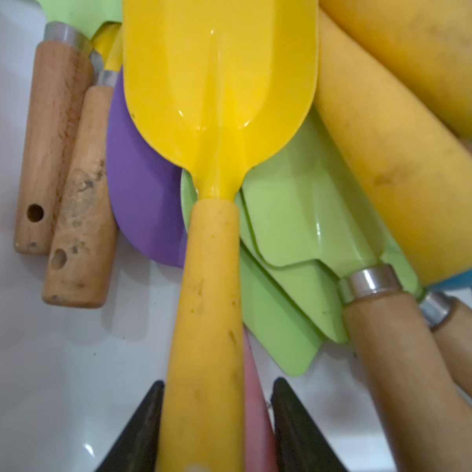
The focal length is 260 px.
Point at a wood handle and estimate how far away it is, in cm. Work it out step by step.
Position in the image: (62, 72)
Endpoints: (37, 254), (66, 44)
Span in pixels = sqrt((66 - 37)^2 + (254 - 44)^2) = 212 px
Physical span ≈ 7.8 cm
Distance = focal length * physical span / span in pixels = 260 * 7.8 / 212 = 9.6 cm
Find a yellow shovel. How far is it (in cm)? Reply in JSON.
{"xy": [222, 61], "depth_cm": 9.8}
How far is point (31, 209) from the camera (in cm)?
10.3
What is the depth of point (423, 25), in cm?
7.5
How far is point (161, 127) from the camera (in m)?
0.09
